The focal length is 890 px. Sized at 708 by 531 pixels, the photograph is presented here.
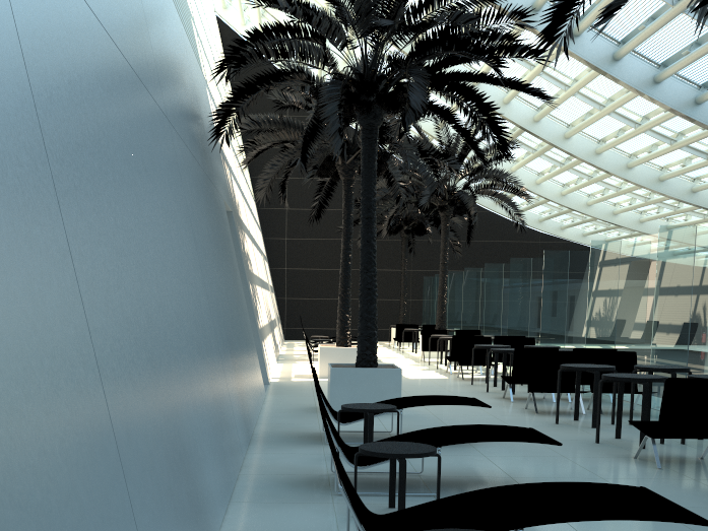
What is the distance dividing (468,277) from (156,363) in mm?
22437

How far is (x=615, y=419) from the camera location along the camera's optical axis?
1220 cm

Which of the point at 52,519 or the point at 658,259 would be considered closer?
the point at 52,519

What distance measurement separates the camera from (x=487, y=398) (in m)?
14.8

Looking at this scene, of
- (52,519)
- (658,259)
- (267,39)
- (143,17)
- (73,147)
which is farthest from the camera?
(267,39)

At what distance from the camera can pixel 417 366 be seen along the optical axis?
22532mm

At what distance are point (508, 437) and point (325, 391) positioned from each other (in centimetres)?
850

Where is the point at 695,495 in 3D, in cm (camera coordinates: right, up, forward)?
(280, -189, 723)

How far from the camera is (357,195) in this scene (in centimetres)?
3780

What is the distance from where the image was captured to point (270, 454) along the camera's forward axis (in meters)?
8.79

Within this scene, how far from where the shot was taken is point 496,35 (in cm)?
1365

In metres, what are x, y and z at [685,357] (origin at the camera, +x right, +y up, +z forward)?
(4.59, -1.30, 12.58)

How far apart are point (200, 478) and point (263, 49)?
7.49 m

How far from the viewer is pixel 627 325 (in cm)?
1492

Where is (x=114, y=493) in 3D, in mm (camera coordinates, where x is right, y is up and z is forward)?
(-900, -849, 3195)

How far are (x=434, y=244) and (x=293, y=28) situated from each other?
25507 millimetres

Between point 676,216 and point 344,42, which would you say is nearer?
point 344,42

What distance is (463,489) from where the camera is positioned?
23.8 feet

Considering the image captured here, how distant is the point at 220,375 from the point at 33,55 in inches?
189

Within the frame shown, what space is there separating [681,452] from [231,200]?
10.1 m

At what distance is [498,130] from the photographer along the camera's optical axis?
41.7ft

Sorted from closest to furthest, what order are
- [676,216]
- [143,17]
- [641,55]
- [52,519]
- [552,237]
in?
[52,519]
[143,17]
[641,55]
[676,216]
[552,237]

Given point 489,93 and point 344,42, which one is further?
point 489,93
